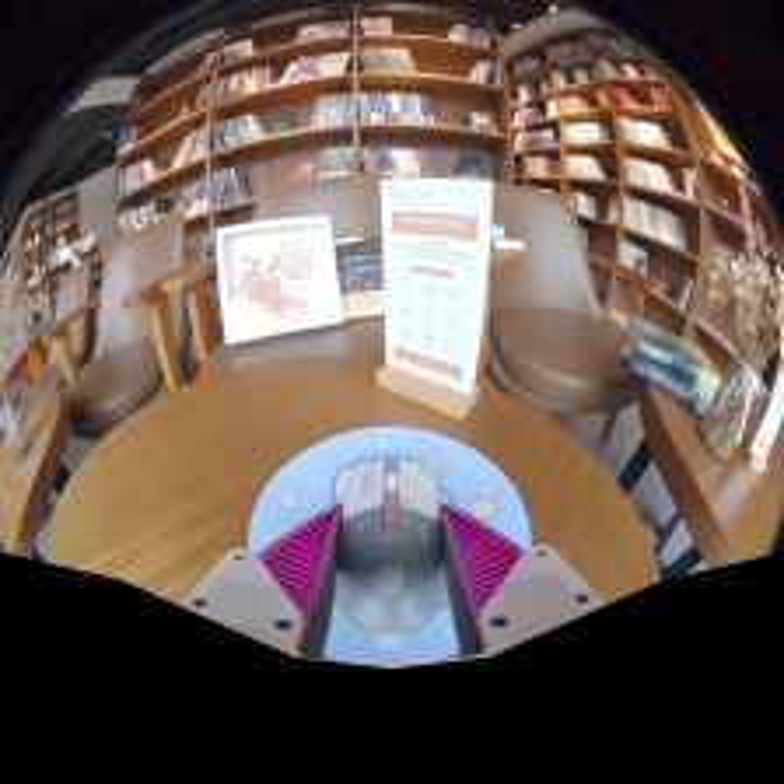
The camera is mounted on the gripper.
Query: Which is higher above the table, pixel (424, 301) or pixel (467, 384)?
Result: pixel (424, 301)
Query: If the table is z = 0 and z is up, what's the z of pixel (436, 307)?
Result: around 3.8 inches
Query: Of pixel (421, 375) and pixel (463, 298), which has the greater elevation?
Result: pixel (463, 298)
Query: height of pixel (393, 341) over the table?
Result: around 1.9 inches
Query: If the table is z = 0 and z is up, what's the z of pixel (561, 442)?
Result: around 0.0 inches
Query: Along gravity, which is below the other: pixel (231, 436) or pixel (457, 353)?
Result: pixel (231, 436)
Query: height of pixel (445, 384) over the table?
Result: around 0.8 inches
